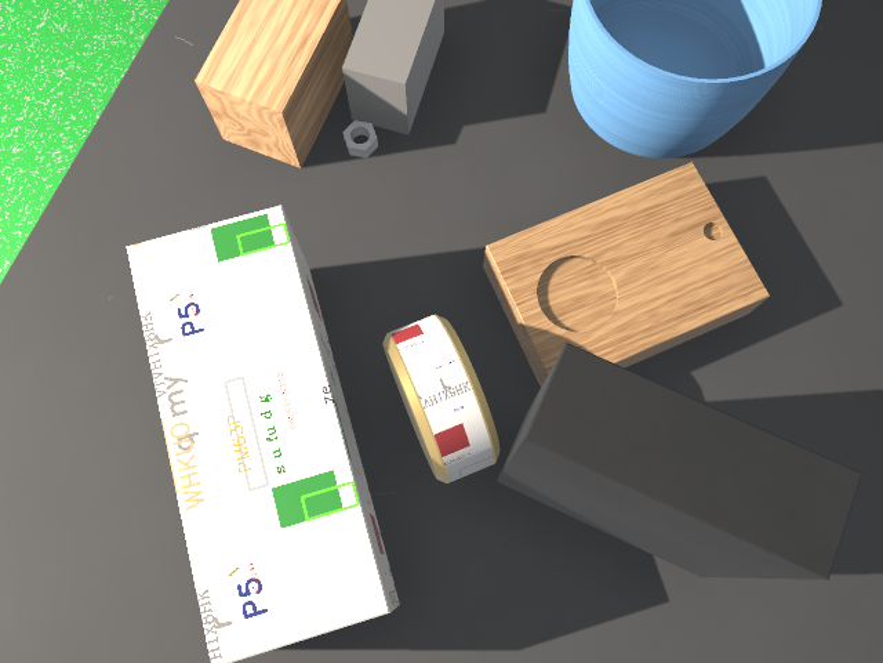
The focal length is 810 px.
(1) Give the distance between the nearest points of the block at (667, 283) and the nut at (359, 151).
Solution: ~0.104 m.
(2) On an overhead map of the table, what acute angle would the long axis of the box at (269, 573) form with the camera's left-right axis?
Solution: ~73°.
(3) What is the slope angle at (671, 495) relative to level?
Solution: ~1°.
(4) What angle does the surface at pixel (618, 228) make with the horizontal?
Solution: ~0°.
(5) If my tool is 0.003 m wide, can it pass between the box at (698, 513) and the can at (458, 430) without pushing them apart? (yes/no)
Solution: Yes.
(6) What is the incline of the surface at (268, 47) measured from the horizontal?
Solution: ~0°.
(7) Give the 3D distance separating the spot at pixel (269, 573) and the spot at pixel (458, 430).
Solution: ~0.108 m.
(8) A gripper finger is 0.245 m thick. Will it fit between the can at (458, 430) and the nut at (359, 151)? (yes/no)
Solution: No.
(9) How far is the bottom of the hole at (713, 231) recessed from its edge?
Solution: ~0.004 m.
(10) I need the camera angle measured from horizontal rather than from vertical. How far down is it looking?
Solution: ~73°.
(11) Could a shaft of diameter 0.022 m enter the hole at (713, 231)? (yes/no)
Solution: No.
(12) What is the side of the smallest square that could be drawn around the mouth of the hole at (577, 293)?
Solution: ~0.046 m.
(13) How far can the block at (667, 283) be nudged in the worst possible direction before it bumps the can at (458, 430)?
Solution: ~0.042 m.
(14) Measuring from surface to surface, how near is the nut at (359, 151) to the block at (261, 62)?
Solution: ~0.018 m.
